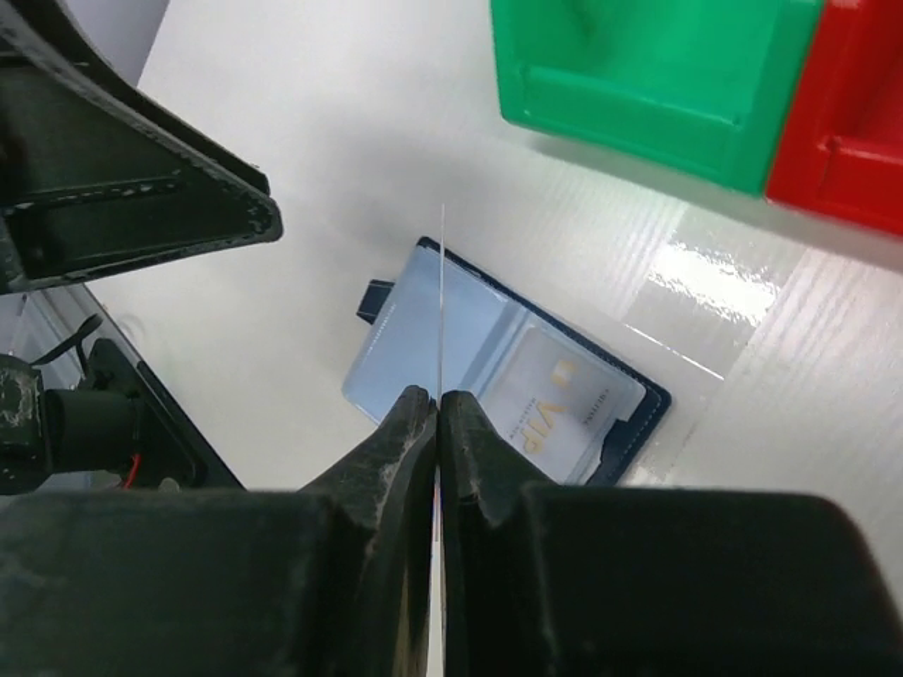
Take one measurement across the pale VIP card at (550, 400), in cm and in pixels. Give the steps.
Actual size ≈ 5.5 cm
Opposite edges: (502, 368), (602, 435)
Size in the image = sqrt((602 - 502)^2 + (435 - 368)^2) = 120 px
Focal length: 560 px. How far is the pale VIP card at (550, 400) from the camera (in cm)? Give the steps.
Depth = focal length * actual size / size in the image = 560 * 5.5 / 120 = 25.7 cm
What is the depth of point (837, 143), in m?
0.170
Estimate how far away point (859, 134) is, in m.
0.198
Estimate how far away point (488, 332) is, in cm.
26.9
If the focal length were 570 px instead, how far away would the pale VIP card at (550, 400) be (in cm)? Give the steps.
Depth = focal length * actual size / size in the image = 570 * 5.5 / 120 = 26.1 cm
